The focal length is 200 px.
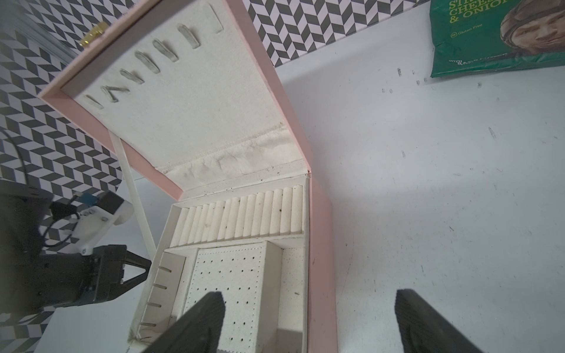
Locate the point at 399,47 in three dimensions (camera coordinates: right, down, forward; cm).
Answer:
(19.1, -22.4, 35.2)

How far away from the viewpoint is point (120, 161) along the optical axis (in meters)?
0.240

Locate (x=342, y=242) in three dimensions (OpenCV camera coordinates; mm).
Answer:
(65, 72, 253)

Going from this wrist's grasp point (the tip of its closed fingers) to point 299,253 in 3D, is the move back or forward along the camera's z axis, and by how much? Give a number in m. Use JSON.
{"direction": "forward", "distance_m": 0.131}

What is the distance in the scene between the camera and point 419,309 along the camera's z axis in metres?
0.074

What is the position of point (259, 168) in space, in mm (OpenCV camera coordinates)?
(-44, -16, 266)

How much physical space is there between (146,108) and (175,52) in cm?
8.1

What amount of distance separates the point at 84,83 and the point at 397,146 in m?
0.368

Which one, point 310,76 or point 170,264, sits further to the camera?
point 310,76

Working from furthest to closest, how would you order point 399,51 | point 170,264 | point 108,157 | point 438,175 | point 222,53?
point 108,157 → point 399,51 → point 170,264 → point 438,175 → point 222,53

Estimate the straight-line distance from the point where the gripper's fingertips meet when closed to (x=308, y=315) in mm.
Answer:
83

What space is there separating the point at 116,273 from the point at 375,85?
18.54 inches

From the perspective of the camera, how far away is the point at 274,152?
0.249 m

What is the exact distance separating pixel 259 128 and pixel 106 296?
27.9cm

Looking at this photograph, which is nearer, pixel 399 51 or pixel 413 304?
pixel 413 304

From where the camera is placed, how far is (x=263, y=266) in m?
0.201

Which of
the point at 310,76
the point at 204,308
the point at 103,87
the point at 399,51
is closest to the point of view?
the point at 204,308

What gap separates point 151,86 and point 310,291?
0.240 meters

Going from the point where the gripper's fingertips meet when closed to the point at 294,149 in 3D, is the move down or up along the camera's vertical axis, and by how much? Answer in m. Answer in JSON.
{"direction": "up", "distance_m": 0.087}

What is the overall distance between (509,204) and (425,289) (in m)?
0.119

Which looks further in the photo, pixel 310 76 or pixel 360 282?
pixel 310 76

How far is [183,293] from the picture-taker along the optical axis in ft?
0.905

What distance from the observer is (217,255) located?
0.767 ft

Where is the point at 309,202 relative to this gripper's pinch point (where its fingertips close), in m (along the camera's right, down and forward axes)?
(0.014, -0.031, 0.111)

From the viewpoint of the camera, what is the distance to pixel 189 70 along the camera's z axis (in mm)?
185

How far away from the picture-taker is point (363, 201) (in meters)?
0.264

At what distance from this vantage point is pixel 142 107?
219 millimetres
